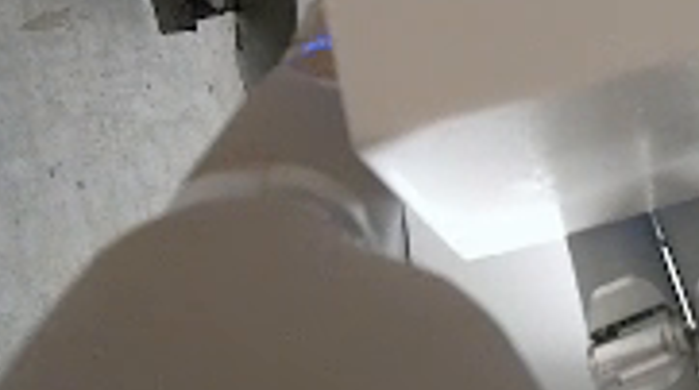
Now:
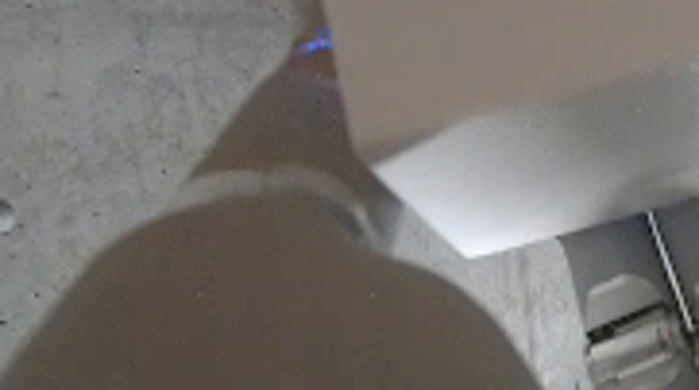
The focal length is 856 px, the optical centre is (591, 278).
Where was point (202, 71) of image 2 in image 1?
out of view
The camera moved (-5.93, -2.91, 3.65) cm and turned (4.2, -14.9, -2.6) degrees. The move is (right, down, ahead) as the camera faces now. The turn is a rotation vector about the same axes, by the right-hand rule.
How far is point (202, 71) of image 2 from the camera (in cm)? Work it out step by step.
Same point in image 1: out of view, so can't triangulate
Depth ≈ 110.0 cm
